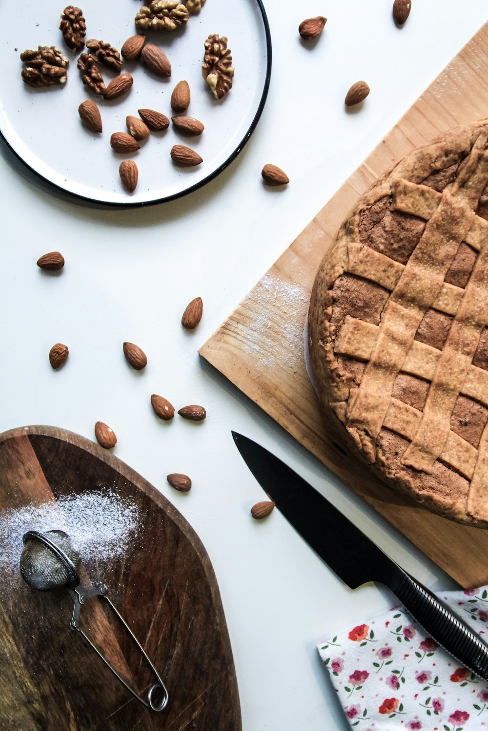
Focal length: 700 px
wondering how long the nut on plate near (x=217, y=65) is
0.040 m or so.
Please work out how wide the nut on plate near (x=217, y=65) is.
Maybe 0.018 m.
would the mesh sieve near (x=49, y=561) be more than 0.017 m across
yes
